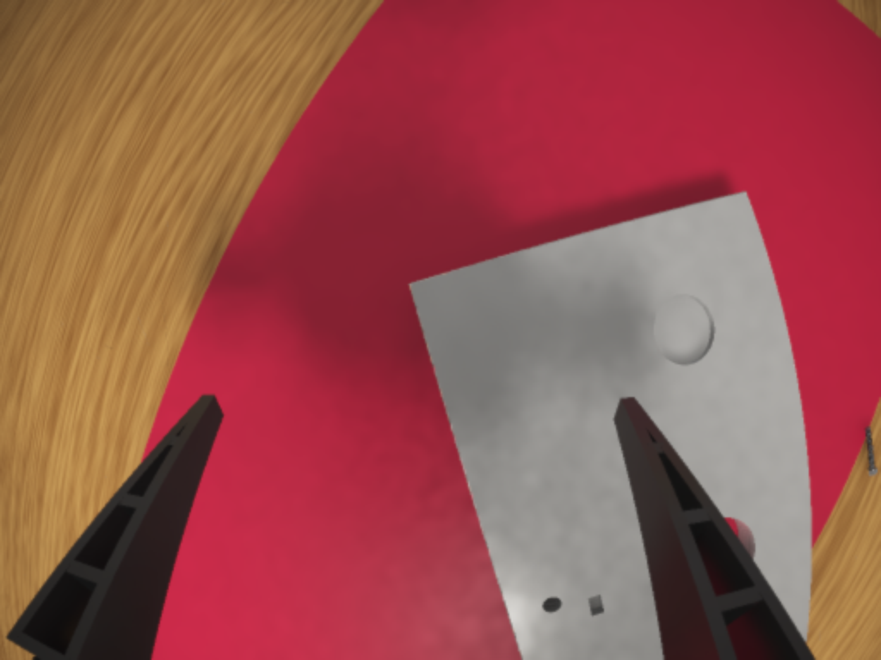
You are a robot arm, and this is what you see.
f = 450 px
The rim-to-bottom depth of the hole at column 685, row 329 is 3mm.
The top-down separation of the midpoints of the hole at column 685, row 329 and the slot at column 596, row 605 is 95mm.
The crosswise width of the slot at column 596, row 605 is 4mm.
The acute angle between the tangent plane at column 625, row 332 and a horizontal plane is 0 deg.
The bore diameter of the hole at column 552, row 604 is 7mm.
